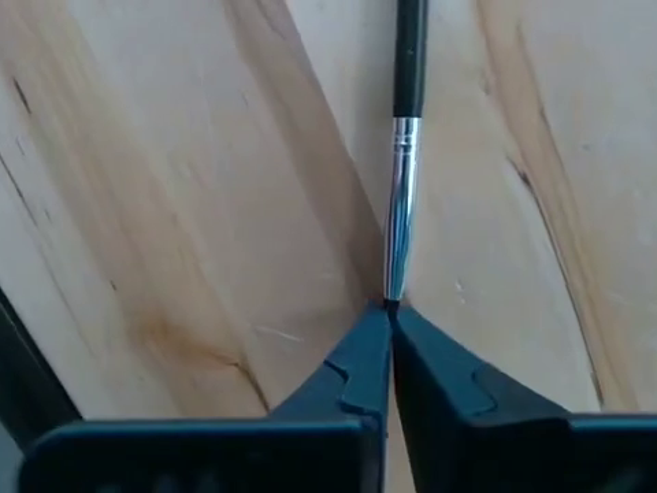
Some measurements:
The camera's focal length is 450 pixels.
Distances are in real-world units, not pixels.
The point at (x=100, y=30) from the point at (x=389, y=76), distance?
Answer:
roughly 63mm
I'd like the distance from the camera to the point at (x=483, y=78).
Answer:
I'd say 93mm.
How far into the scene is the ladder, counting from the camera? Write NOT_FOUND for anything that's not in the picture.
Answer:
NOT_FOUND
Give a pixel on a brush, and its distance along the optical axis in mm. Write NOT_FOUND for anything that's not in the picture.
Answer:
(x=403, y=151), 96mm
